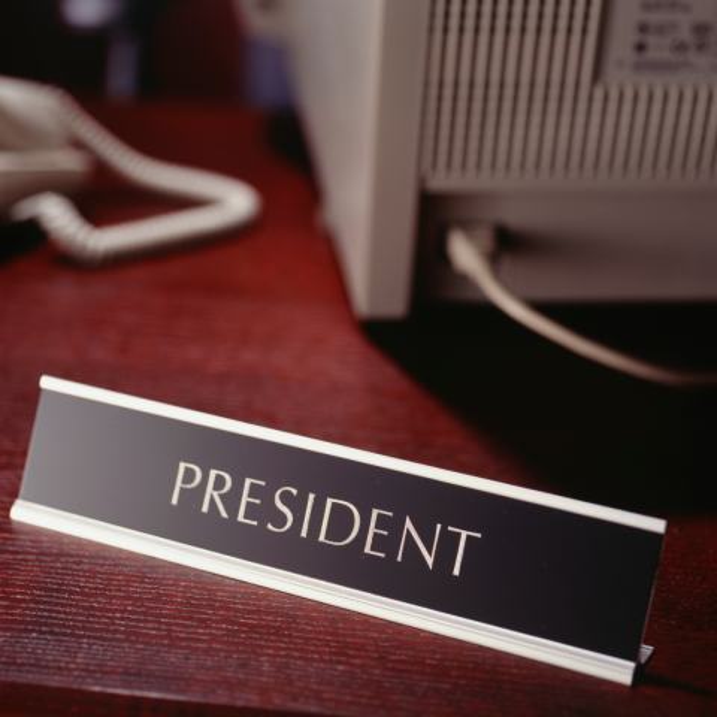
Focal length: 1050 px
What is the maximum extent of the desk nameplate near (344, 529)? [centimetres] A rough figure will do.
20 centimeters
